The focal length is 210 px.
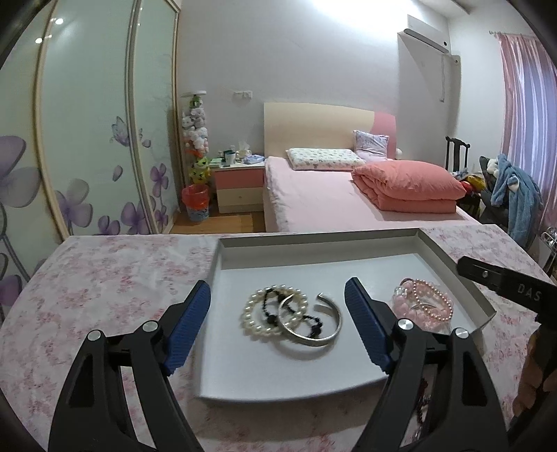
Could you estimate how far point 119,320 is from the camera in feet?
0.612

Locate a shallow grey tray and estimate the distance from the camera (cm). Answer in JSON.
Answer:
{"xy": [452, 264], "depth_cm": 23.2}

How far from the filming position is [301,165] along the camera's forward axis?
5.626ft

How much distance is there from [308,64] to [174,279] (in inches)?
89.26

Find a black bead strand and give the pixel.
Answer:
[275,306]

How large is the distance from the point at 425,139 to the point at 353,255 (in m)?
2.836

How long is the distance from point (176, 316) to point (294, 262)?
223 mm

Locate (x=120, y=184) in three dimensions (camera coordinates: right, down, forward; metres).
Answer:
(-0.952, -0.253, 1.030)

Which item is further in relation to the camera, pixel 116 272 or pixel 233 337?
pixel 116 272

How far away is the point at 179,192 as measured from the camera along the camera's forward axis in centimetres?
203.1

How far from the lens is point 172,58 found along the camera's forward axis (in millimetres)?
1422

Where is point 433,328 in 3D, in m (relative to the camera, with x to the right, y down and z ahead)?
(0.174, 0.115, 0.174)

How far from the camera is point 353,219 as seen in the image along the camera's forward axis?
1060 mm

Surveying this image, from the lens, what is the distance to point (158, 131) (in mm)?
1458

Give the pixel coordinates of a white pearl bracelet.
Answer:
(254, 314)

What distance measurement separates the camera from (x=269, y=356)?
6.82 inches

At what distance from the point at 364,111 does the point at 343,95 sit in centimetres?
28.7

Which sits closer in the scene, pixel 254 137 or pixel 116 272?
pixel 116 272

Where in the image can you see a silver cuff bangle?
[323,330]

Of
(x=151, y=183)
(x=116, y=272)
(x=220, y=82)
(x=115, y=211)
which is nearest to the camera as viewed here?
(x=116, y=272)

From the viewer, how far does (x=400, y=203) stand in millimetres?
1101
